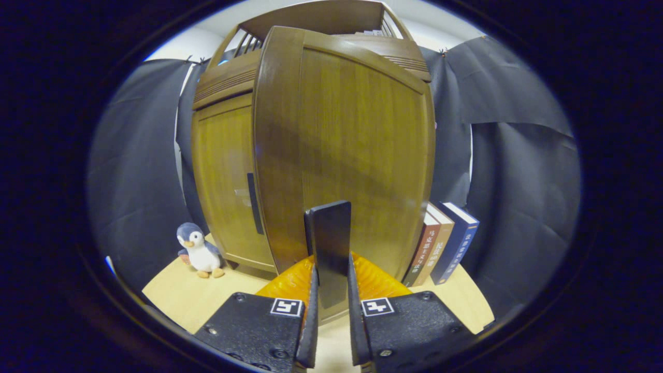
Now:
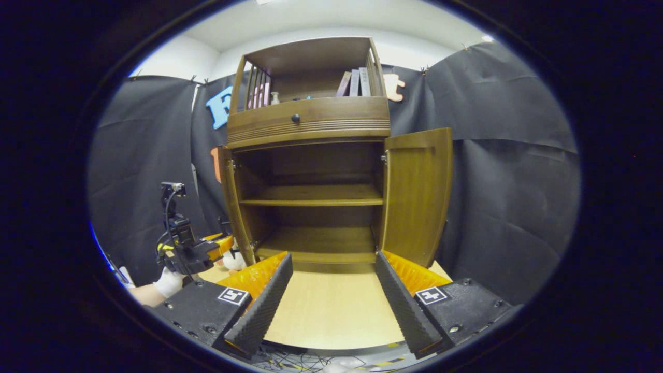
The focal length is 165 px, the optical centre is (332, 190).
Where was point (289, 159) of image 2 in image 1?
hidden
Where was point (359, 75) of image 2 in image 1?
[373, 34]
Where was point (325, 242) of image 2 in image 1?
hidden
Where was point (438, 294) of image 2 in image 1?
on the gripper
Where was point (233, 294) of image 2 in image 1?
on the gripper
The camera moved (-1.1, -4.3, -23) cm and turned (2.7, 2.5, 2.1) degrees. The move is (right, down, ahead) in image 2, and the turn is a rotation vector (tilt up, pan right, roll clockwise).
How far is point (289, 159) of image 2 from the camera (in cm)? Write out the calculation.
Same point in image 1: hidden, so can't triangulate
Depth by eye ~ 84.9 cm
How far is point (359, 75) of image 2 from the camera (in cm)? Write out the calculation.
Same point in image 1: (373, 34)
Lens distortion: too large to triangulate
Depth by eye ~ 58.9 cm
